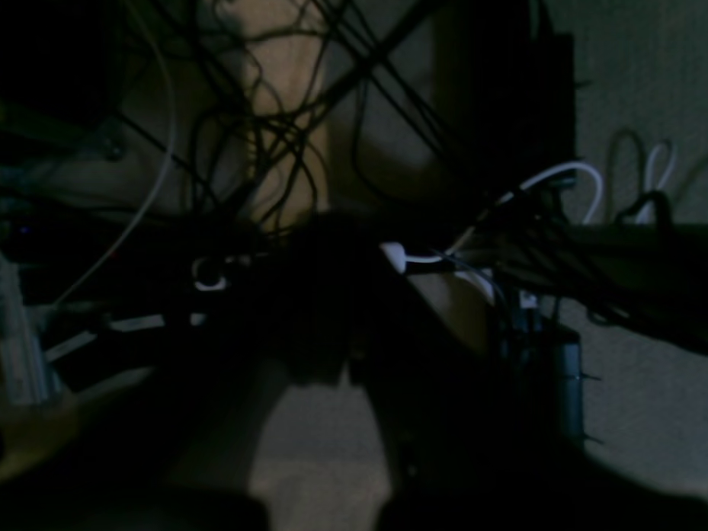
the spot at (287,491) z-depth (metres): 0.750
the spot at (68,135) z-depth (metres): 0.558
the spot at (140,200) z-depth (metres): 0.700
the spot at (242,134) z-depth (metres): 0.682
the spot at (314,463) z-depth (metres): 0.740
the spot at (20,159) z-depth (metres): 0.620
